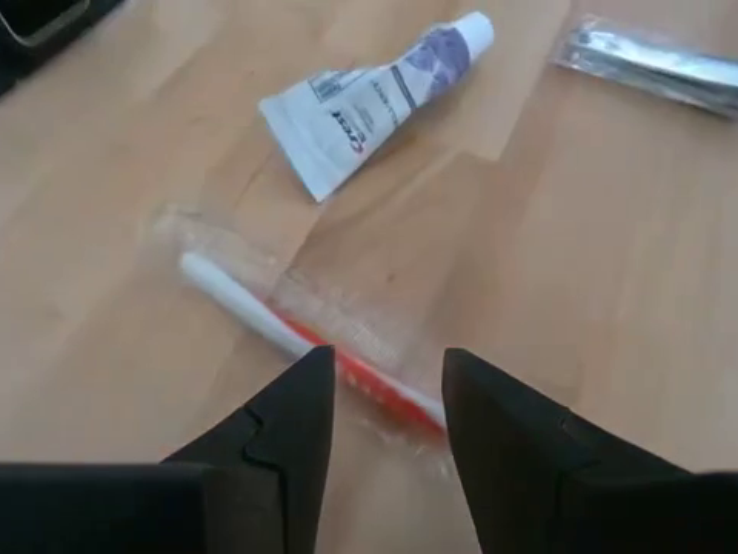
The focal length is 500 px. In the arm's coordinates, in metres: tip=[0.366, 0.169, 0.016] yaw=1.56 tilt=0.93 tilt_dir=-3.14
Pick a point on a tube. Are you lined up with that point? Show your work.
Tube: pixel (378, 100)
Going straight down, the gripper lands at: (395, 404)
Offset right in the picture ≈ -0.002 m
Offset up in the picture ≈ 0.103 m
Picture right, in the arm's axes = (cos(yaw), sin(yaw)) = (cos(1.56), sin(1.56)) = (0.011, 1.000)
Picture up, in the arm's axes = (-sin(yaw), cos(yaw)) = (-1.000, 0.011)
Move = offset right × picture right + offset up × picture up = -0.002 × (0.011, 1.000) + 0.103 × (-1.000, 0.011) = (-0.103, -0.001) m
Target = tip + move = (0.366, 0.169) + (-0.103, -0.001) = (0.263, 0.168) m
Distance to move = √((-0.103)² + (-0.001)²) = 0.103 m
Lined up (within 0.02 m)? 0.103 ≥ 0.02, so no
